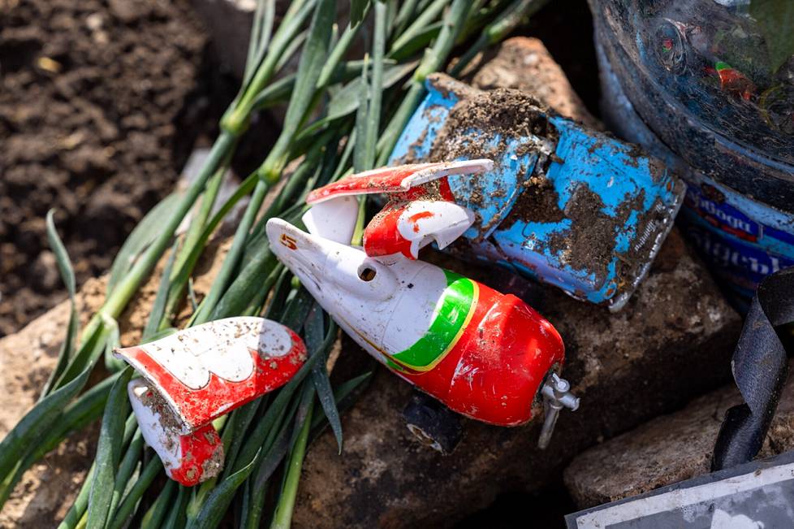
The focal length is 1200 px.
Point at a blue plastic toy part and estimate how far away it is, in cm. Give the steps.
Pixel: (545, 191)
Edge pixels: (416, 110), (653, 257)
Apparent size = √((653 - 416)² + (257 - 110)²) = 279 px
Physical size ≈ 9.8 cm
Depth = focal length × physical size / apparent size = 1200 × 9.8 / 279 = 42.2 cm
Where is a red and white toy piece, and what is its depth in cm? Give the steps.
Pixel: (206, 385)
Edge pixels: (146, 439), (279, 323)
Apparent size = √((279 - 146)² + (439 - 323)²) = 176 px
Physical size ≈ 6.1 cm
Depth = focal length × physical size / apparent size = 1200 × 6.1 / 176 = 41.6 cm
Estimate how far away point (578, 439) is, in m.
0.464
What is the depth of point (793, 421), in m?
0.417
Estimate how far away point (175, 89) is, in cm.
63.1
